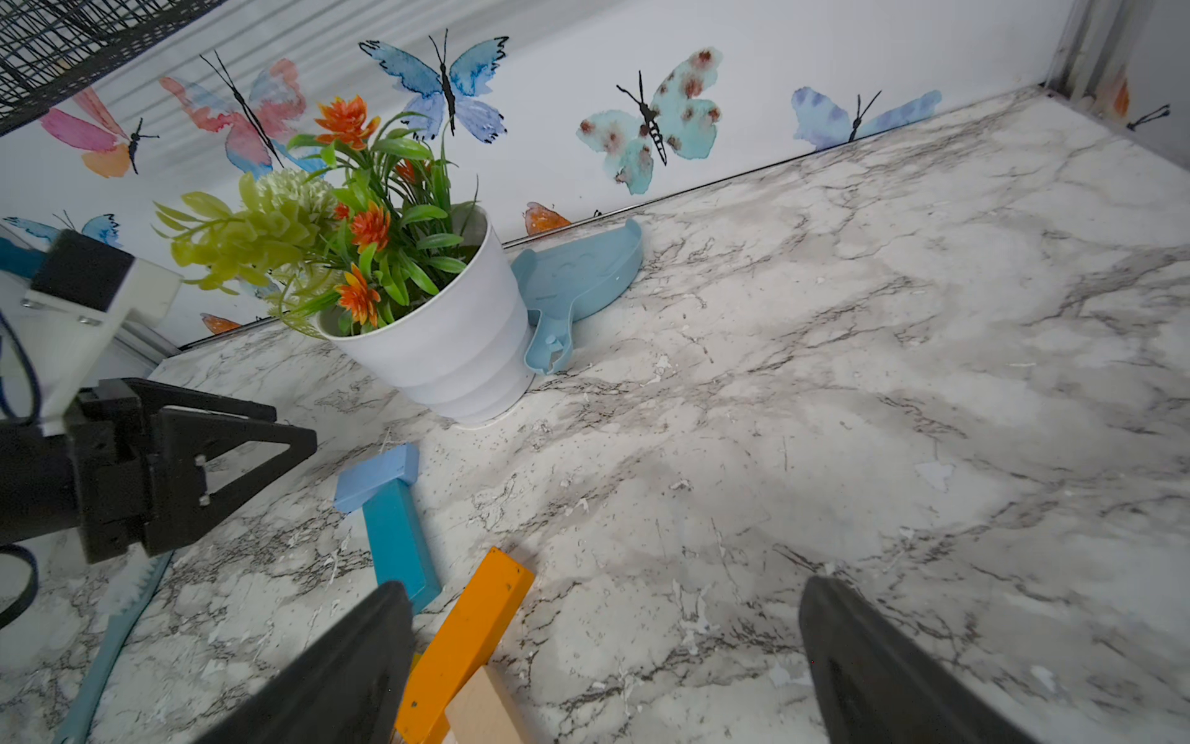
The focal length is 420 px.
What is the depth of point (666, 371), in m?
0.30
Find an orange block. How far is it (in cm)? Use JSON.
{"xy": [460, 649], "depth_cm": 22.0}
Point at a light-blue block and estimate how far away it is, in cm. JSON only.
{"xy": [374, 487], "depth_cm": 30.9}
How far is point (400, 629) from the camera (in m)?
0.10
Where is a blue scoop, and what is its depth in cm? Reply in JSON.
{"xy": [572, 277], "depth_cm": 41.0}
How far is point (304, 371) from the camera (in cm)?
47.5
